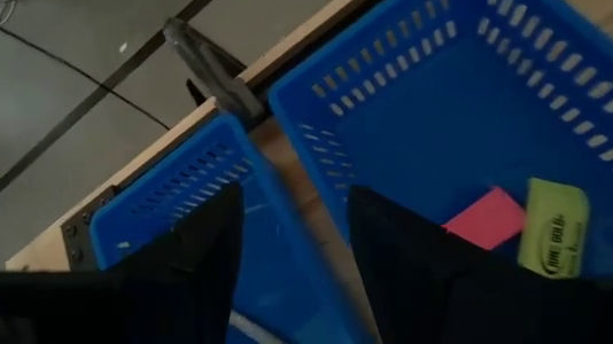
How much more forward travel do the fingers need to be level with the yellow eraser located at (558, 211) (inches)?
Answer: Close to 1.6 inches.
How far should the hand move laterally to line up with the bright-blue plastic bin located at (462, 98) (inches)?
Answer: About 3.5 inches right.
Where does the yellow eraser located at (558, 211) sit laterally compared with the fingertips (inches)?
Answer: About 4.4 inches right.
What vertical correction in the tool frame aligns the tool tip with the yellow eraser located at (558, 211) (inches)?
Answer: Approximately 1.0 inches down.
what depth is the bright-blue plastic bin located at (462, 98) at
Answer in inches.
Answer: Roughly 7.5 inches from the viewpoint.
